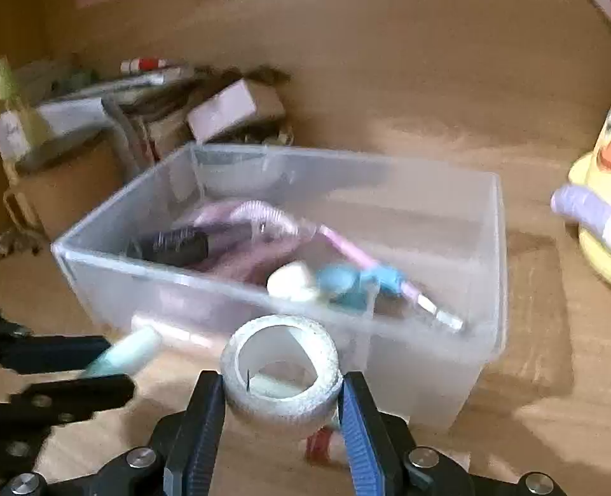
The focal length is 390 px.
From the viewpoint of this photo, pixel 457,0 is 282 mm away.
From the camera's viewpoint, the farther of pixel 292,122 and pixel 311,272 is pixel 292,122.
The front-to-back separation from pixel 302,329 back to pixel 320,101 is 262 mm.
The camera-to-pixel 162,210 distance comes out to 311 mm.
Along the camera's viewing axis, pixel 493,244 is 193 mm out.
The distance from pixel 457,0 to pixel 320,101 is 175 mm.
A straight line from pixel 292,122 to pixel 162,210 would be 178 mm long.
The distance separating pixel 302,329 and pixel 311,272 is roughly 90 mm.
